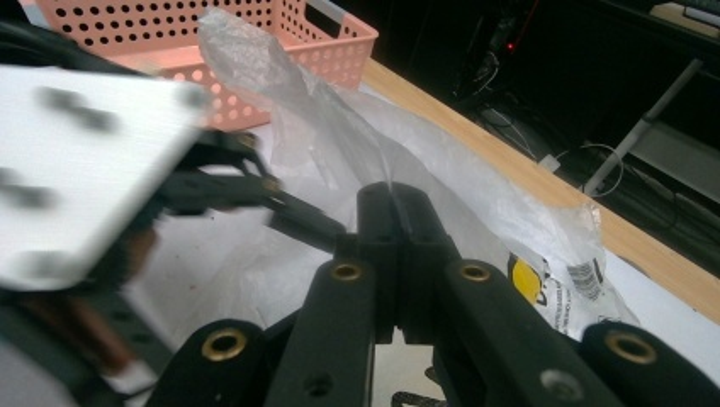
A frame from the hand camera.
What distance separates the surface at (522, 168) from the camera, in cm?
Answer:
approx. 44.6 cm
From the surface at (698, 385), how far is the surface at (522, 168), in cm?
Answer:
approx. 42.8 cm
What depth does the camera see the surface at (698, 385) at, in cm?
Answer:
approx. 5.0 cm
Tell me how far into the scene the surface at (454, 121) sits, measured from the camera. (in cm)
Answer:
approx. 49.8 cm
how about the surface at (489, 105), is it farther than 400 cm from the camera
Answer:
no
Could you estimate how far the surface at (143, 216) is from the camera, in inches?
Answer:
approx. 5.2 in
